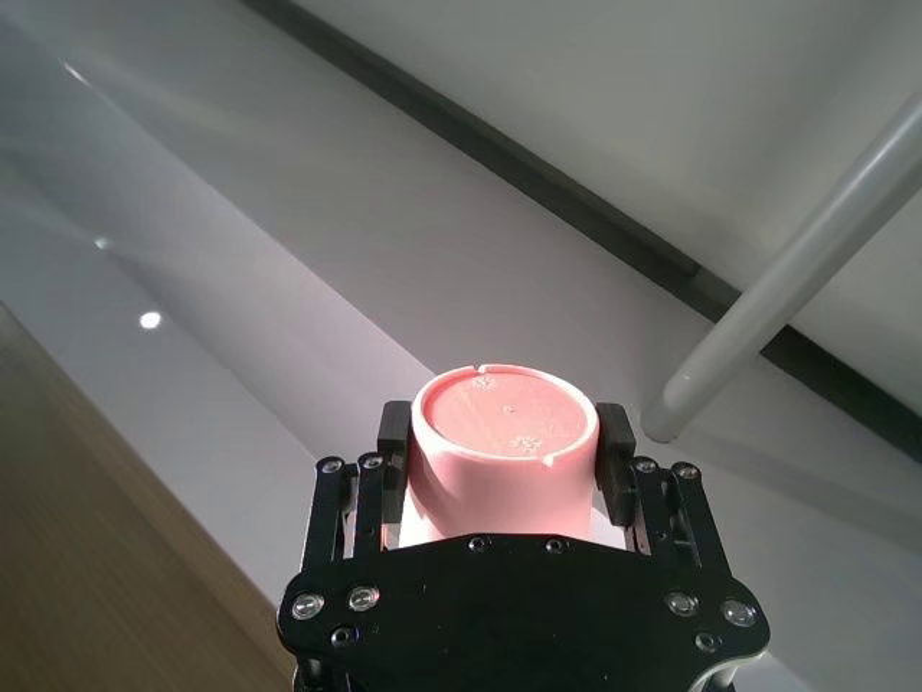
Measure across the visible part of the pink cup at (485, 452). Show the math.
True size ≈ 5.2 cm
Edges: (411, 452), (594, 452)
Size in pixels = 594 - 411 = 183 px
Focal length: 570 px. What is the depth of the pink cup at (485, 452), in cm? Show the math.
Distance = focal length · true size / size in pixels = 570 · 5.2 / 183 = 16.2 cm
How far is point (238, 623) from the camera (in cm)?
100.4
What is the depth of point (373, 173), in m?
0.843
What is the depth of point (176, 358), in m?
1.214
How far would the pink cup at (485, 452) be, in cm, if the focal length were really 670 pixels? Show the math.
Distance = focal length · true size / size in pixels = 670 · 5.2 / 183 = 19.0 cm
